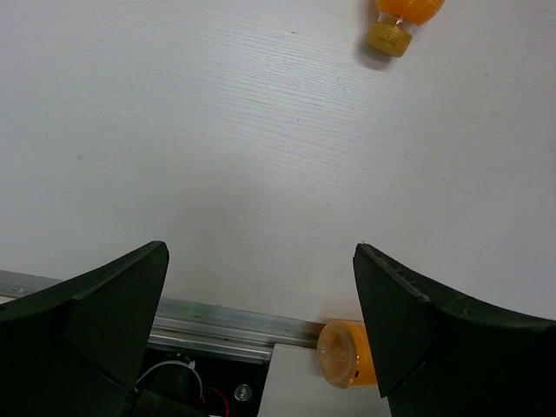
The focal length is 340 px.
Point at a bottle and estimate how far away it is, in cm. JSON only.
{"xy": [344, 356], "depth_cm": 32.7}
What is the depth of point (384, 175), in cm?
36.6
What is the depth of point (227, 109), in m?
0.341
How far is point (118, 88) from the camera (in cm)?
32.9
